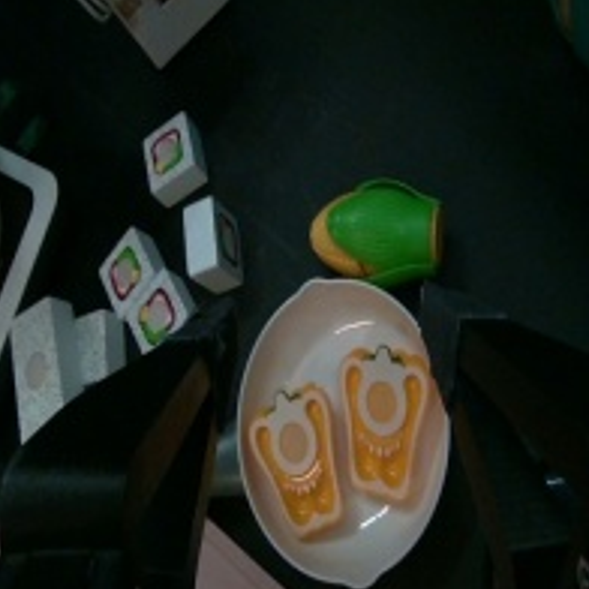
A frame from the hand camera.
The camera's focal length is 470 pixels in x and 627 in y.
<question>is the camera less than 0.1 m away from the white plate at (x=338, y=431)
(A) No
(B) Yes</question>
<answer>A</answer>
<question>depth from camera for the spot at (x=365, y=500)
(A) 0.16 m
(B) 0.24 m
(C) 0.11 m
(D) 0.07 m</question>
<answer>B</answer>
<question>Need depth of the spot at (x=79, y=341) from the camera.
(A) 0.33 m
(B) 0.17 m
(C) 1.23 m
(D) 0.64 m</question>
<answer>A</answer>
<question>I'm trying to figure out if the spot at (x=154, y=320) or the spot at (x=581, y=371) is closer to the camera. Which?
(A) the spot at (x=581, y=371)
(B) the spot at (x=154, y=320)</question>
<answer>A</answer>
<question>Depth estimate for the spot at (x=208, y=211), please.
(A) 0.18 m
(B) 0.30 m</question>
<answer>B</answer>
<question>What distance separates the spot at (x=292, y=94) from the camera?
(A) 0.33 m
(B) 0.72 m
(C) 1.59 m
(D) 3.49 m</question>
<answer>A</answer>
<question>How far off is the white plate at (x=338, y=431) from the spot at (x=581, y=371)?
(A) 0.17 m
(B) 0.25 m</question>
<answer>A</answer>
